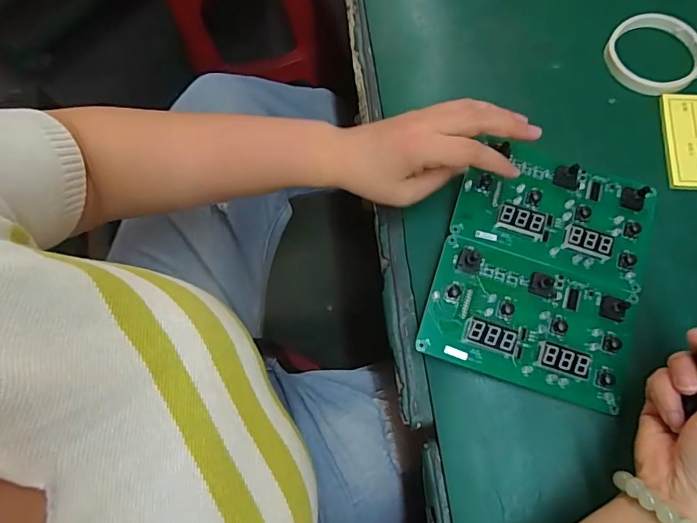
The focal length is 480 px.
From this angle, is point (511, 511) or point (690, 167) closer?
point (511, 511)

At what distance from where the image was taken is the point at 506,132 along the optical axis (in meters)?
0.361

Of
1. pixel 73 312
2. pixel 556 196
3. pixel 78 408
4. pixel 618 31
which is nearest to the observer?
pixel 78 408

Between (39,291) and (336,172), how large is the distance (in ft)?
0.715

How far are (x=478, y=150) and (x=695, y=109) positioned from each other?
253mm

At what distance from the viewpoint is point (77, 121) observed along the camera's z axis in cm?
35.4

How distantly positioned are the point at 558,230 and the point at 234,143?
274mm

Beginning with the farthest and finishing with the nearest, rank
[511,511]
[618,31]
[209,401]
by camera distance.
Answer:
[618,31]
[511,511]
[209,401]

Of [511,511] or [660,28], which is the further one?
[660,28]

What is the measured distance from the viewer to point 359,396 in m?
0.569

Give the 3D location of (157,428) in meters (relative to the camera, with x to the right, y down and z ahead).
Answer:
(-0.088, 0.077, 0.229)

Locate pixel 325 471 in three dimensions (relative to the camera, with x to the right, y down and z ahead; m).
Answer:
(-0.023, 0.223, 0.513)

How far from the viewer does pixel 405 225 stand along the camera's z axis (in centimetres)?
42.6

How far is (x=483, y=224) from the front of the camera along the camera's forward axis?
40.3 centimetres

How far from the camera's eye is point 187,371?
25.7 cm

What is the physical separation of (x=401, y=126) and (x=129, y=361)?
0.821 feet

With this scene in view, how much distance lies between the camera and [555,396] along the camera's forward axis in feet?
1.231

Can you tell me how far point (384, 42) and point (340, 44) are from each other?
2.591 feet

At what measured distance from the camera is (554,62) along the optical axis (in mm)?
473

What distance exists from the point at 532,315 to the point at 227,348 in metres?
0.241

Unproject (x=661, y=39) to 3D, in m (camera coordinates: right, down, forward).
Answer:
(0.316, -0.223, 0.466)

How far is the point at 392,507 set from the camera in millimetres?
525

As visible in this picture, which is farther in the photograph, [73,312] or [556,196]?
[556,196]
